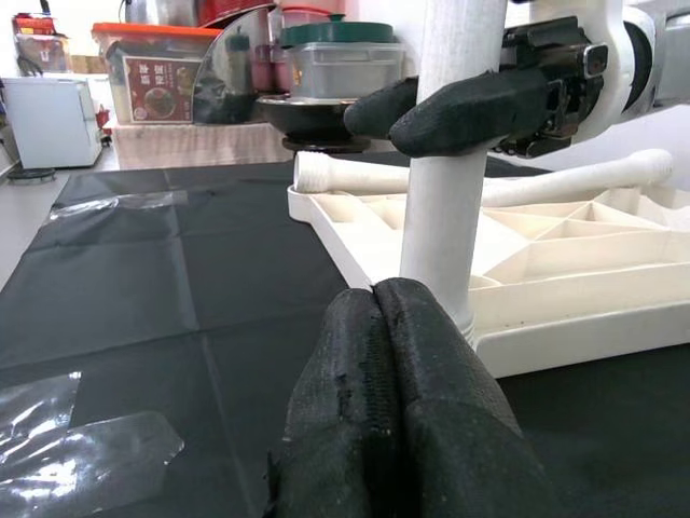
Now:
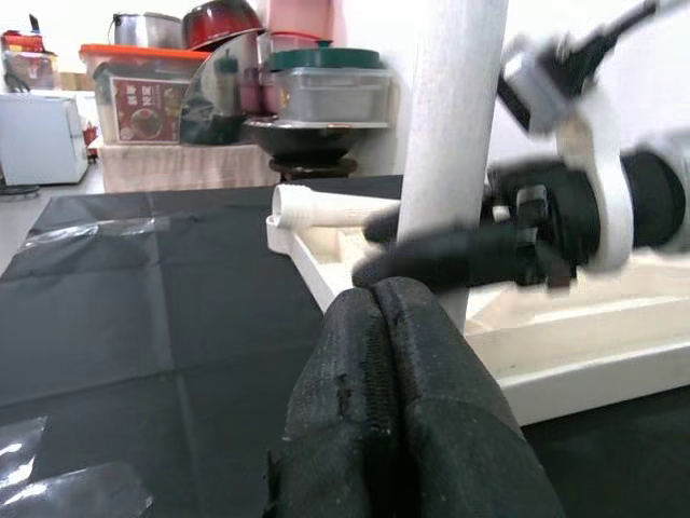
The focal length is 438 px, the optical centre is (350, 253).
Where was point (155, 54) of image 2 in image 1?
[167, 32]
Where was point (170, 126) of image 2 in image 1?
[183, 106]
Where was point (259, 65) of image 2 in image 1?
[270, 42]
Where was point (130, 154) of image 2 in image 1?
[145, 134]
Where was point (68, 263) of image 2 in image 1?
[91, 234]
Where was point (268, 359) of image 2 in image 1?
[290, 321]
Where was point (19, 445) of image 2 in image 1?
[56, 396]
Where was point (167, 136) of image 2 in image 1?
[180, 115]
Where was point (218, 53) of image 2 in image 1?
[229, 30]
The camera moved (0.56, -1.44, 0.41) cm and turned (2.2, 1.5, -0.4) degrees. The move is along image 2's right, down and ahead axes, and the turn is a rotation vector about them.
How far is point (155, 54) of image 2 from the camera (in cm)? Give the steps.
In image 1: (167, 32)
Lens distortion: small
Without the rotation = (167, 32) rotated by (-2.2, -1.5, 0.4) degrees = (158, 49)
Shift in y = 49 − 54 = -5 px, too small to triangulate
Depth by eye ≈ 113.0 cm
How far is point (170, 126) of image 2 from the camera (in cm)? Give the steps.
In image 1: (183, 106)
Lens distortion: small
Without the rotation = (183, 106) rotated by (-2.2, -1.5, 0.4) degrees = (173, 122)
Shift in y = 122 − 126 = -4 px, too small to triangulate
Depth by eye ≈ 119.1 cm
